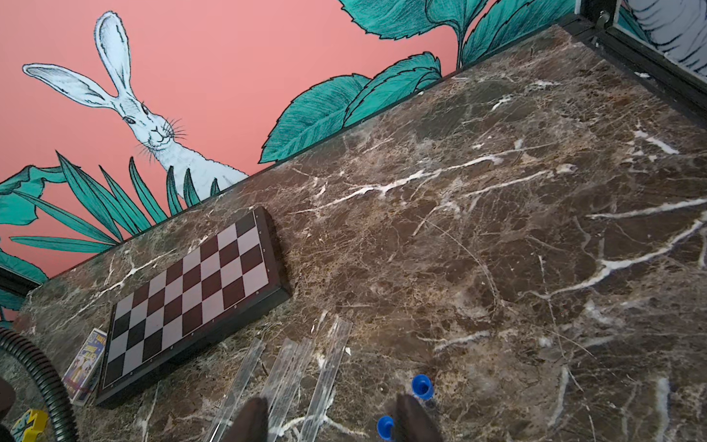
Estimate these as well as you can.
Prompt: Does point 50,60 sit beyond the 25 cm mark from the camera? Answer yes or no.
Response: yes

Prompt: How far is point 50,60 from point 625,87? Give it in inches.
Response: It's about 28.5 in.

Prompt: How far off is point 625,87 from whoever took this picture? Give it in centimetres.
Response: 37.6 cm from the camera.

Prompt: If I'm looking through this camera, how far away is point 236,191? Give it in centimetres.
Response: The camera is 55.8 cm from point 236,191.

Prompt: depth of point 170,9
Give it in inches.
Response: Close to 16.2 in.

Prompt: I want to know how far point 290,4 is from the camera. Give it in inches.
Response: Close to 17.1 in.

